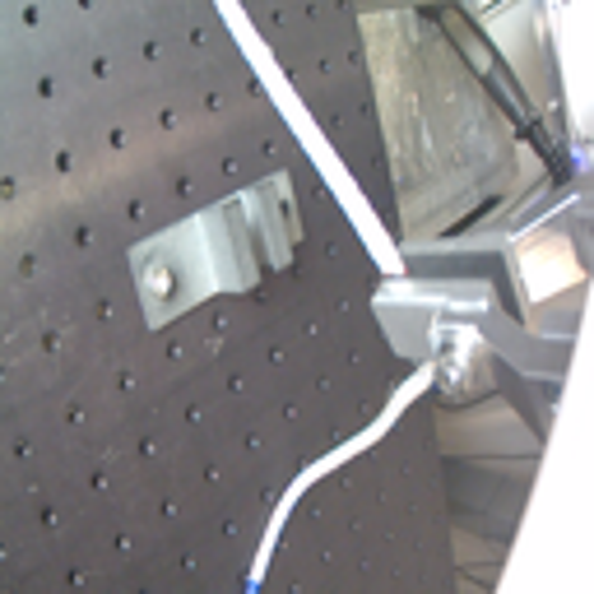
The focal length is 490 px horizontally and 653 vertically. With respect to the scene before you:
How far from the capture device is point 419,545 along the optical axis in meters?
0.328

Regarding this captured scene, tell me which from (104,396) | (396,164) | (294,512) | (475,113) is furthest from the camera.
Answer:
(475,113)

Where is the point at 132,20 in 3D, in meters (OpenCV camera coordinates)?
(-0.072, -0.093, 0.198)

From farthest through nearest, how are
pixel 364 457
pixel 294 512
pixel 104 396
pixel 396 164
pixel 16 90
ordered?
pixel 396 164 > pixel 364 457 > pixel 294 512 > pixel 104 396 > pixel 16 90

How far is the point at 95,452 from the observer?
19.4 cm

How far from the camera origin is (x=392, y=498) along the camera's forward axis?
30.8 centimetres

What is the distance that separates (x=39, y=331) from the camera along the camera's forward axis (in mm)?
179

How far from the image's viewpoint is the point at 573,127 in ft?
1.616

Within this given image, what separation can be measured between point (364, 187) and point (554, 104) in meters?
0.402

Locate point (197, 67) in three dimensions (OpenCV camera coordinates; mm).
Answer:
(-45, -81, 218)

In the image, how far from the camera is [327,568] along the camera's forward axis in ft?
0.904

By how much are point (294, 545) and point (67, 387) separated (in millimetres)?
142

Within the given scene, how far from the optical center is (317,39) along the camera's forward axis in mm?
261

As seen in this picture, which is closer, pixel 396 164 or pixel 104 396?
pixel 104 396

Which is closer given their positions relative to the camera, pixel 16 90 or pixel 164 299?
pixel 16 90

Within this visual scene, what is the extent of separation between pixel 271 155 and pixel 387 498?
181 millimetres

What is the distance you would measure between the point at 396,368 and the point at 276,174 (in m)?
0.126

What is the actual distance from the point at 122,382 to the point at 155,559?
0.212 ft

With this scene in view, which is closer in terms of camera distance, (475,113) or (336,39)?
(336,39)

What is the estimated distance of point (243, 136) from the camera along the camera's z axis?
0.235 m

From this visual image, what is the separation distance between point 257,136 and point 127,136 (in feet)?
0.222

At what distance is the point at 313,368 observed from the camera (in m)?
0.264

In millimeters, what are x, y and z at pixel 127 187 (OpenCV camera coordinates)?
(-72, -35, 201)
